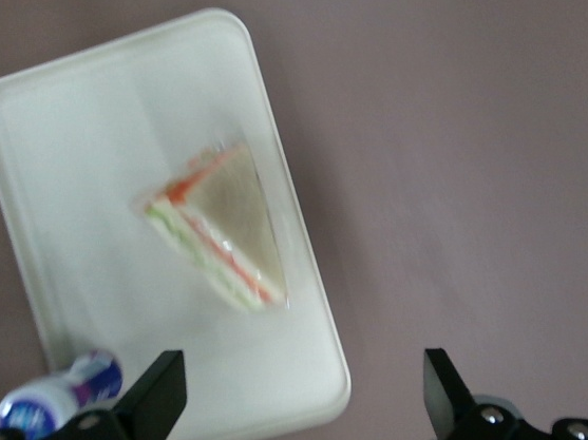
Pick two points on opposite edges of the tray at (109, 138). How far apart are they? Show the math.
Actual span ≈ 27.4 cm
Edge pixels: (26, 287), (300, 206)
Span in the image = √((300 - 26)² + (287 - 206)²) = 286 px
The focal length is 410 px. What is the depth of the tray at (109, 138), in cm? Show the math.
Distance from the camera = focal length · actual span / span in the image = 410 · 27.4 / 286 = 39.3 cm
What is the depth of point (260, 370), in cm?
37.6
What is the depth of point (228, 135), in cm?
37.2
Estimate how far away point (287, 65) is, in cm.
36.9
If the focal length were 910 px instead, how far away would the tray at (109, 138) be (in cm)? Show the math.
Distance from the camera = focal length · actual span / span in the image = 910 · 27.4 / 286 = 87.2 cm
